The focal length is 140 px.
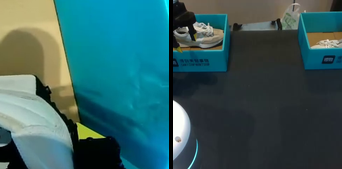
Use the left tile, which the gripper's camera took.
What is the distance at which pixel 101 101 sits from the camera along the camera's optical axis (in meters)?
0.133

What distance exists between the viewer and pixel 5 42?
0.136m

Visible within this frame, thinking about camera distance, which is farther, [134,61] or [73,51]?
[73,51]

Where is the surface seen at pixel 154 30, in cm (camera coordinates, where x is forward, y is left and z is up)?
(6.5, -3.8, 2.7)

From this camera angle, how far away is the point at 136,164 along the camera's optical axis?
0.108 m

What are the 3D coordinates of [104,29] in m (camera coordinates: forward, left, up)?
(0.099, -0.015, 0.040)

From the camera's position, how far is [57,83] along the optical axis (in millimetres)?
172

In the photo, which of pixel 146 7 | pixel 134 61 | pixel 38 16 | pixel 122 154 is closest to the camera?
pixel 146 7

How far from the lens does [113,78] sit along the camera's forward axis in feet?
0.355

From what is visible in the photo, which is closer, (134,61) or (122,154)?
(134,61)

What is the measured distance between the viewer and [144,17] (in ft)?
0.219

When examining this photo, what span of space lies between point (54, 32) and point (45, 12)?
2.9cm

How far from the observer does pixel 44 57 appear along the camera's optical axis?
16.0 centimetres

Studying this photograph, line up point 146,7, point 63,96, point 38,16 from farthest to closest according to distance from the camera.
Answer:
1. point 63,96
2. point 38,16
3. point 146,7

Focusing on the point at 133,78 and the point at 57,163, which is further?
the point at 133,78

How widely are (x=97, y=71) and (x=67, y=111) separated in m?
0.083

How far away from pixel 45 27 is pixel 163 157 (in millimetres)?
175

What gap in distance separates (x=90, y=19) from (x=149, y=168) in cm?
13.3

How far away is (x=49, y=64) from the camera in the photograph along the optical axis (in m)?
0.164

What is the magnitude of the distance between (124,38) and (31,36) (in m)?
0.111

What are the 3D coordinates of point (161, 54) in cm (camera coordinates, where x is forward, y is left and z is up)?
(6.6, -4.1, 1.5)

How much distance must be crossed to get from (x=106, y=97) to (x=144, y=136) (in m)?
0.049

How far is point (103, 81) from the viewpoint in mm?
121
